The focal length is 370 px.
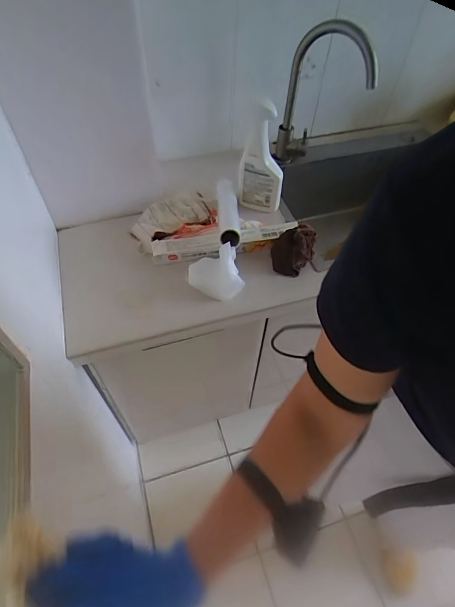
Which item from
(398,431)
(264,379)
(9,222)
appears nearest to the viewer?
(398,431)

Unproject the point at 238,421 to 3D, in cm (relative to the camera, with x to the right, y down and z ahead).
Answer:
(4.0, 43.5, 136.7)

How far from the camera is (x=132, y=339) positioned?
0.713 m

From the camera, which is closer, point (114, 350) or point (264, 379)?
point (114, 350)

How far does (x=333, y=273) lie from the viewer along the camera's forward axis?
38.1cm

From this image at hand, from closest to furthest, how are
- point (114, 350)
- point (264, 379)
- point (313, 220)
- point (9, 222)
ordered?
point (114, 350) < point (9, 222) < point (313, 220) < point (264, 379)

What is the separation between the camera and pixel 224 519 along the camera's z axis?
389 mm

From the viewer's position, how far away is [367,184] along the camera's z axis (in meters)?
1.162

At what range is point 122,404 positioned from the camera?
1310mm

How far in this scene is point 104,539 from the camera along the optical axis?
365 mm

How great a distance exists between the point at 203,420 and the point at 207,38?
46.98 inches

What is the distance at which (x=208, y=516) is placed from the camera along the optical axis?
1.284ft

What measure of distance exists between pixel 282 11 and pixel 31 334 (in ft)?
3.288

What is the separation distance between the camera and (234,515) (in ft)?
1.288

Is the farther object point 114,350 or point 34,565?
point 114,350

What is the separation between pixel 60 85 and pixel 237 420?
1.127 meters

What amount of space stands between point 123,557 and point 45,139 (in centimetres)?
90.4

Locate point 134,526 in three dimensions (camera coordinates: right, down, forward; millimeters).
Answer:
(-320, 766, 1277)

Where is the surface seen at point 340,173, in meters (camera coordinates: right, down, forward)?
(0.338, -0.389, 1.116)

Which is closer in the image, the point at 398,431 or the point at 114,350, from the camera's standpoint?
the point at 398,431

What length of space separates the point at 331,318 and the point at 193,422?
1.136m

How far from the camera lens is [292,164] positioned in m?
1.059

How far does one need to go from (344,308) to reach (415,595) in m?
1.373
